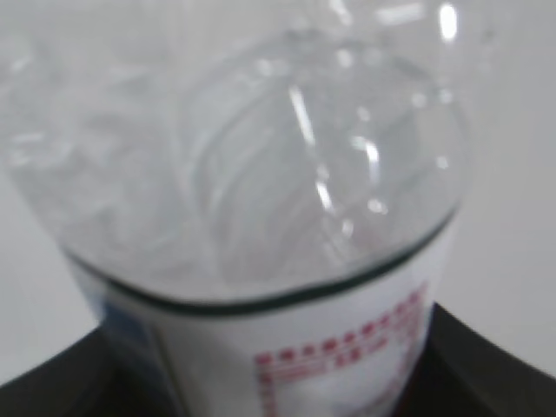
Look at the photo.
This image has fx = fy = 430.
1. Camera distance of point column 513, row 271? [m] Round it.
0.28 m.
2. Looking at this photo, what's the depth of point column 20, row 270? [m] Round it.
0.33 m.
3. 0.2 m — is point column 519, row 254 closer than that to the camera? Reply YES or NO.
NO.
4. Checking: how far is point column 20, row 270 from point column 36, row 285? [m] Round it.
0.02 m.
